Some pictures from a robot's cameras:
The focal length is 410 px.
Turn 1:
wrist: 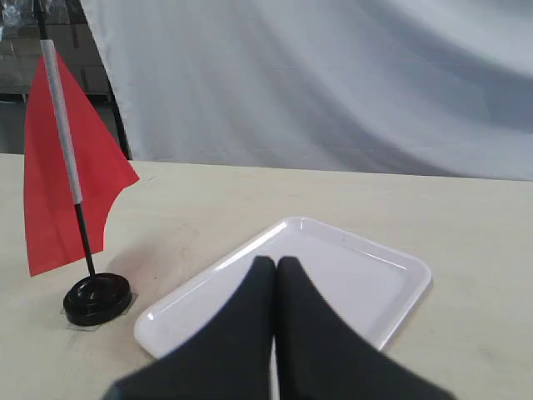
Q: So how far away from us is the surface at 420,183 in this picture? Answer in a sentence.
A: I'd estimate 64.1 cm.
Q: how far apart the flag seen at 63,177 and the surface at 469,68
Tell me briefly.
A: Roughly 104.8 cm.
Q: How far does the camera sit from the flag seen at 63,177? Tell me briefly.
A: Estimated at 36.8 cm.
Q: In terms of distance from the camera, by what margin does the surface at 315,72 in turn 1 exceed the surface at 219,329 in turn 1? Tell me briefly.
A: Just about 107.5 cm.
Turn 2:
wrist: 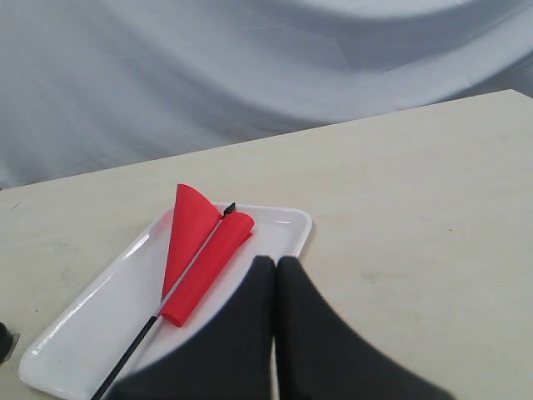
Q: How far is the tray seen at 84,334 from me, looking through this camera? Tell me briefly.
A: 37.7 cm, roughly.
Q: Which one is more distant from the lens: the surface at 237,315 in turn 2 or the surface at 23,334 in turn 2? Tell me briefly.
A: the surface at 23,334 in turn 2
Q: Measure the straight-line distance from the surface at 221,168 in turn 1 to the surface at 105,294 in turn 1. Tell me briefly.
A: 35.4 cm or so.
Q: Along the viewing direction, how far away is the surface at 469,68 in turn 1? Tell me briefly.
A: 108.0 cm.
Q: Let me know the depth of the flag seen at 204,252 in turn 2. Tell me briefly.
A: Somewhere near 43.2 cm.
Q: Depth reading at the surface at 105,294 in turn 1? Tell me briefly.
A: 41.0 cm from the camera.
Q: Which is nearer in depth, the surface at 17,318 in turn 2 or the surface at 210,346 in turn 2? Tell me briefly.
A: Looks like the surface at 210,346 in turn 2.
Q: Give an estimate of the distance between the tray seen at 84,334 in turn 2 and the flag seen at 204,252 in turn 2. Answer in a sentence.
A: I'd say 13.1 cm.
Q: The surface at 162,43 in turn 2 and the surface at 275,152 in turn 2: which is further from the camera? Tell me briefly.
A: Farther: the surface at 162,43 in turn 2
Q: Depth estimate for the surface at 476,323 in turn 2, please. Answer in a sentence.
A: It's roughly 31.8 cm from the lens.
